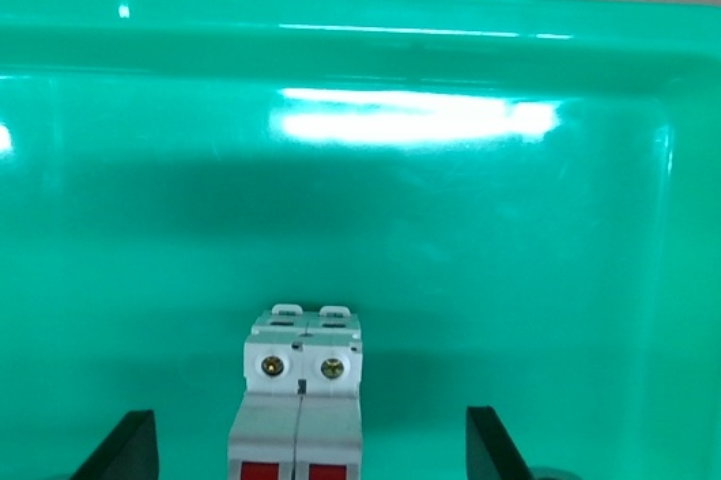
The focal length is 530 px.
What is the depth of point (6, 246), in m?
0.195
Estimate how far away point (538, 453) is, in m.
0.208
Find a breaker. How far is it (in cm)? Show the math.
Position in the image: (301, 429)
Opposite edges: (232, 427), (361, 429)
Apparent span = sqrt((361 - 232)**2 + (429 - 427)**2) = 129 px
Real span ~ 3.6 cm
Depth = focal length * real span / apparent span = 530 * 3.6 / 129 = 14.8 cm
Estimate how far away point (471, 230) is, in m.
0.196
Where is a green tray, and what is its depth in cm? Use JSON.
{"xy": [669, 306], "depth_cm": 19.2}
